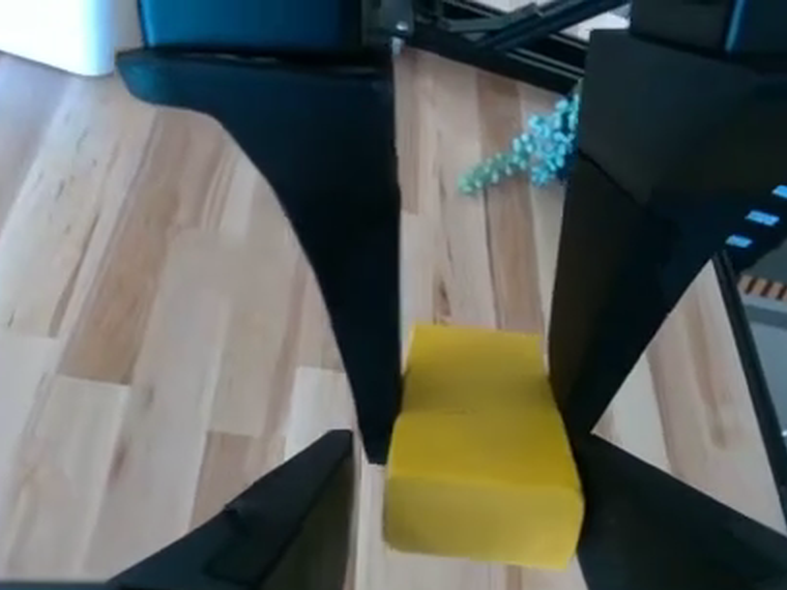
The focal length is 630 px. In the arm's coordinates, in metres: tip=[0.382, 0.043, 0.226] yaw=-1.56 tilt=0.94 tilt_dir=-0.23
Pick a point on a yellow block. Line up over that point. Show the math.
Yellow block: at (482, 503)
Spot straight below the gripper: (470, 463)
Gap right in the picture ≈ -0.003 m
Gap up in the picture ≈ -0.011 m
Picture right, in the arm's axes = (cos(yaw), sin(yaw)) = (cos(-1.56), sin(-1.56)) = (0.011, -1.000)
Picture up, in the arm's axes = (-sin(yaw), cos(yaw)) = (1.000, 0.011)
Move = gap right × picture right + gap up × picture up = -0.003 × (0.011, -1.000) + (-0.011) × (1.000, 0.011) = (-0.011, 0.003) m
Goal = tip + move = (0.382, 0.043) + (-0.011, 0.003) = (0.371, 0.046) m
Length of the move = √((-0.011)² + 0.003²) = 0.011 m
Lined up before moving (within 0.02 m)? 0.011 < 0.02, so yes
